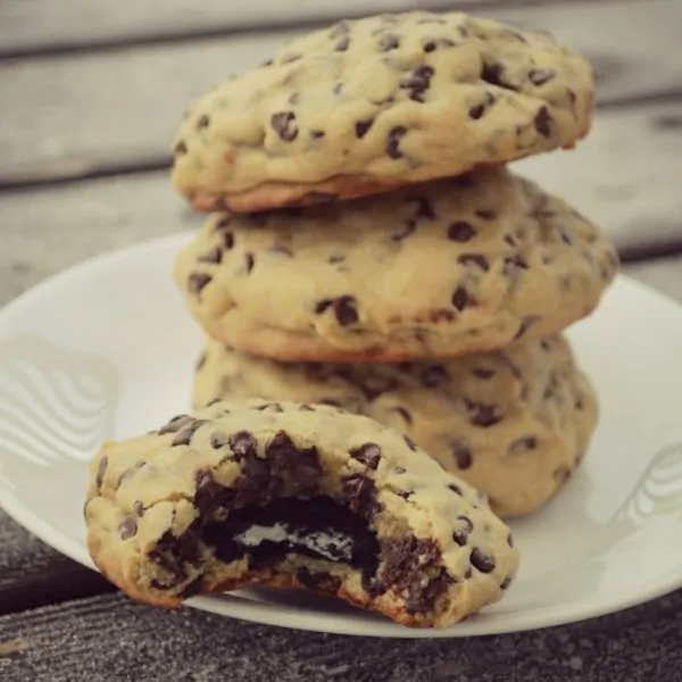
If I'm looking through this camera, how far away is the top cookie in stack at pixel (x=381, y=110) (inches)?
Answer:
13.7 in, roughly.
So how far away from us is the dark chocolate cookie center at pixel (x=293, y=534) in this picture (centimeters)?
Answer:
Estimated at 32.9 cm.
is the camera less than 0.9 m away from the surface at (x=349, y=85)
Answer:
yes
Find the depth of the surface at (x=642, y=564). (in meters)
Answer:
0.343 m or so.
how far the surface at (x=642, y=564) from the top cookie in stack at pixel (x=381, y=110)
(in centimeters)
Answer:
Around 10.4 cm.
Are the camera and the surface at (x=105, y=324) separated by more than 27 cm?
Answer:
yes
